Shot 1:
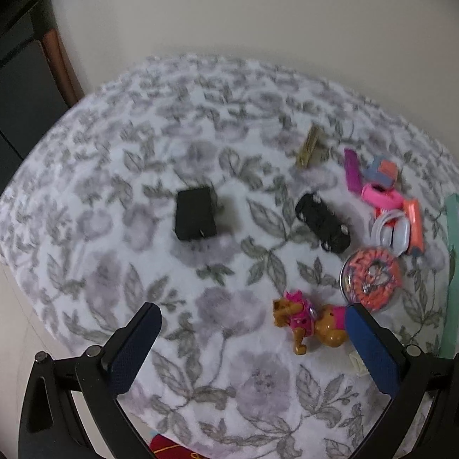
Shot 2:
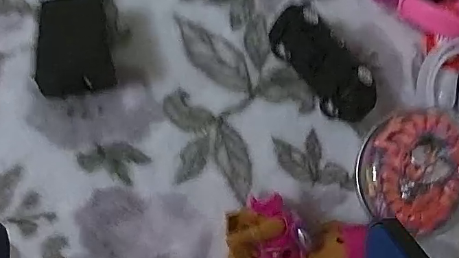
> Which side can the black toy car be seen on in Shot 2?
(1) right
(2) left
1
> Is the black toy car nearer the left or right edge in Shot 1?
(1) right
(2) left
1
